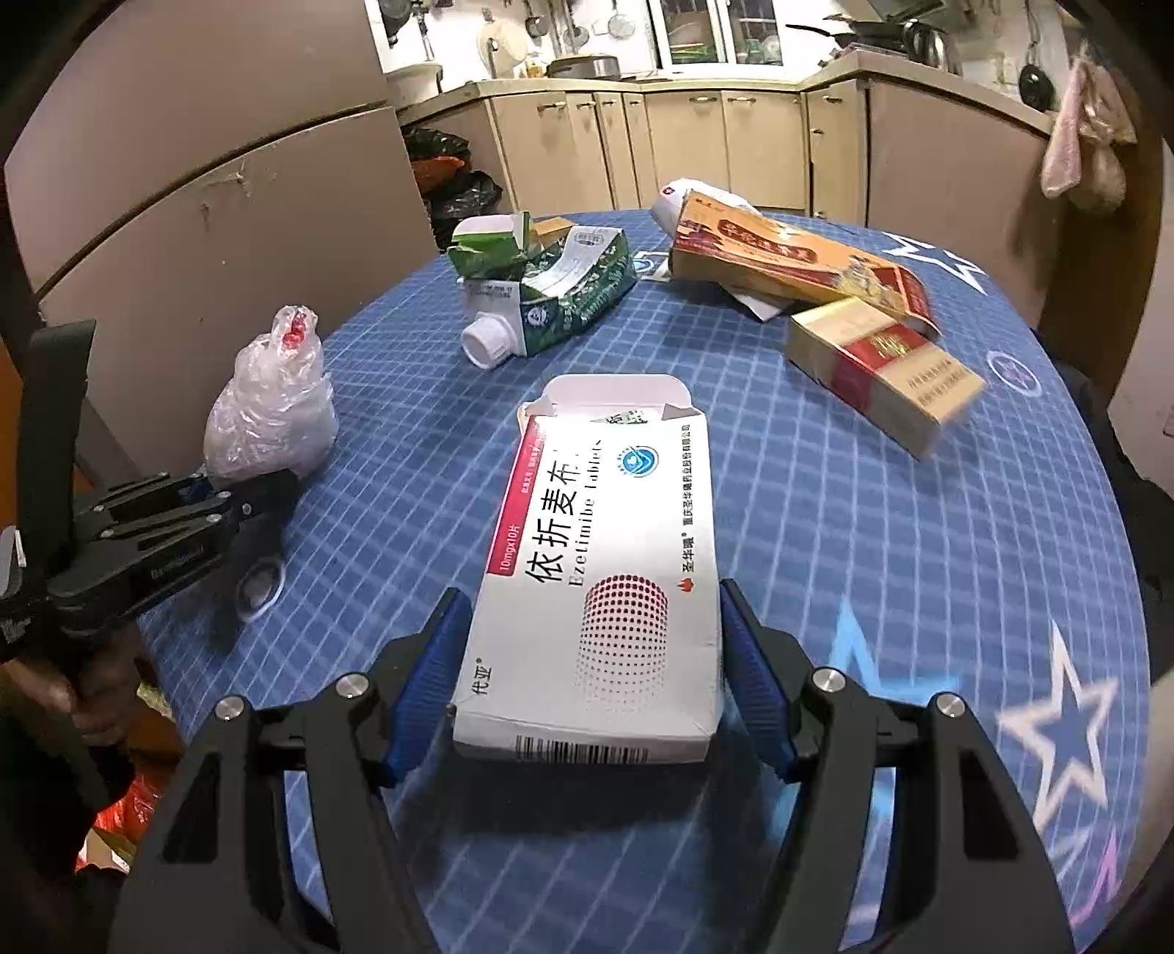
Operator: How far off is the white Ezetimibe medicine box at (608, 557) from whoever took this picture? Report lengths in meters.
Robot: 0.117 m
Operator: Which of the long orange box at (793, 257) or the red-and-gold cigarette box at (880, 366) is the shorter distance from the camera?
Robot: the red-and-gold cigarette box
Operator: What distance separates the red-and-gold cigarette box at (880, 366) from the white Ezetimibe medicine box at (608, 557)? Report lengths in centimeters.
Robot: 13.9 cm
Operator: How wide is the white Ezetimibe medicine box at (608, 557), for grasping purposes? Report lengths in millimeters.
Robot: 61 mm
